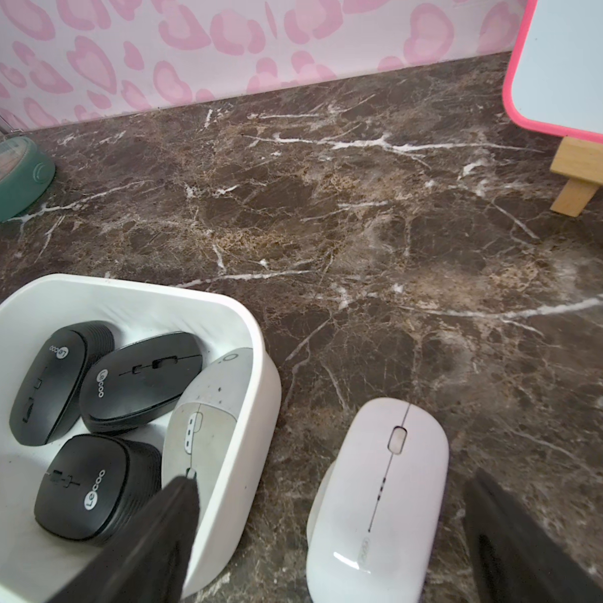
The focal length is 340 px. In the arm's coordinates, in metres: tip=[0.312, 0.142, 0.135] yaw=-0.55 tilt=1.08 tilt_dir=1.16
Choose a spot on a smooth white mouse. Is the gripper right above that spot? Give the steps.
Smooth white mouse: pixel (374, 518)
Where the gripper would land: (372, 519)
Offset right in the image ≈ 0.001 m
Offset up in the image ≈ 0.001 m
Image right, in the arm's axes = (cos(yaw), sin(yaw)) = (cos(-0.55), sin(-0.55)) = (0.853, -0.523)
Image up, in the arm's axes = (-sin(yaw), cos(yaw)) = (0.523, 0.853)
Move = offset right × image right + offset up × image up = 0.001 × (0.853, -0.523) + 0.001 × (0.523, 0.853) = (0.001, 0.000) m
Goal = tip + move = (0.312, 0.142) + (0.001, 0.000) = (0.313, 0.142) m
Distance to move = √(0.001² + 0.000²) = 0.001 m
Lined up (within 0.02 m)? 0.001 < 0.02, so yes
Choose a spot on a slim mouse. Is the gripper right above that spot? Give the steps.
Slim mouse: pixel (203, 419)
Where the gripper would land: (372, 519)
Offset right in the image ≈ -0.097 m
Offset up in the image ≈ 0.049 m
Image right, in the arm's axes = (cos(yaw), sin(yaw)) = (cos(-0.55), sin(-0.55)) = (0.853, -0.523)
Image up, in the arm's axes = (-sin(yaw), cos(yaw)) = (0.523, 0.853)
Move = offset right × image right + offset up × image up = -0.097 × (0.853, -0.523) + 0.049 × (0.523, 0.853) = (-0.057, 0.093) m
Goal = tip + move = (0.312, 0.142) + (-0.057, 0.093) = (0.255, 0.235) m
Distance to move = √((-0.057)² + 0.093²) = 0.109 m
Lined up (within 0.02 m)? 0.109 ≥ 0.02, so no
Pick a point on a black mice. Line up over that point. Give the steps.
Black mice: pixel (45, 409)
Where the gripper would land: (372, 519)
Offset right in the image ≈ -0.243 m
Offset up in the image ≈ 0.069 m
Image right, in the arm's axes = (cos(yaw), sin(yaw)) = (cos(-0.55), sin(-0.55)) = (0.853, -0.523)
Image up, in the arm's axes = (-sin(yaw), cos(yaw)) = (0.523, 0.853)
Move = offset right × image right + offset up × image up = -0.243 × (0.853, -0.523) + 0.069 × (0.523, 0.853) = (-0.171, 0.186) m
Goal = tip + move = (0.312, 0.142) + (-0.171, 0.186) = (0.141, 0.328) m
Distance to move = √((-0.171)² + 0.186²) = 0.253 m
Lined up already (within 0.02 m)? 0.253 ≥ 0.02, so no
